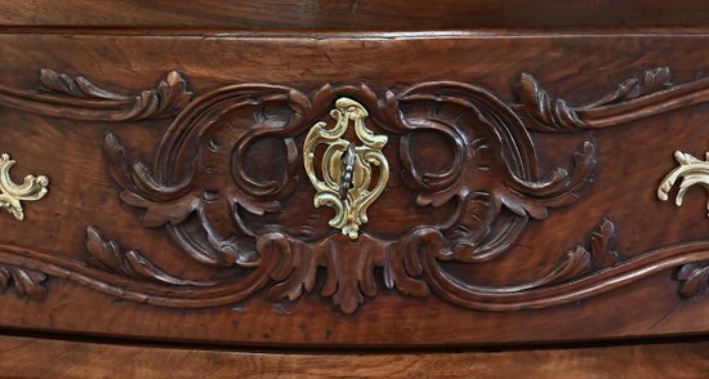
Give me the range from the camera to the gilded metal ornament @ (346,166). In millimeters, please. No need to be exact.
roughly 982 millimetres
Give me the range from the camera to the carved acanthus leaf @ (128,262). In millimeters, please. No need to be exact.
roughly 1029 millimetres
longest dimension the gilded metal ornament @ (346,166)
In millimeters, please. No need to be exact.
roughly 109 millimetres
